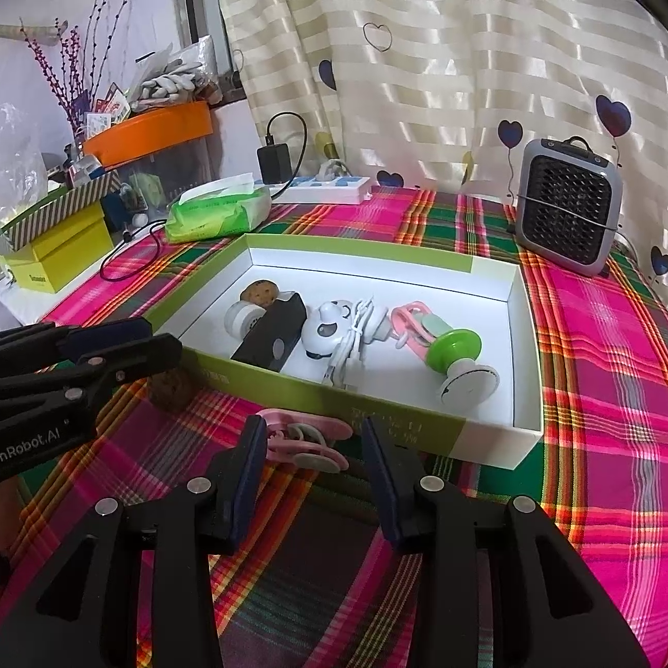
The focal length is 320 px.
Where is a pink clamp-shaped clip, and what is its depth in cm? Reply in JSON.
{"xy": [300, 439], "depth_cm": 14.5}
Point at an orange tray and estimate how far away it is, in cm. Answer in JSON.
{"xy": [152, 131], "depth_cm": 39.9}
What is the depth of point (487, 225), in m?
0.34
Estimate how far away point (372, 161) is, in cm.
45.7
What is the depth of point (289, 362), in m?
0.20
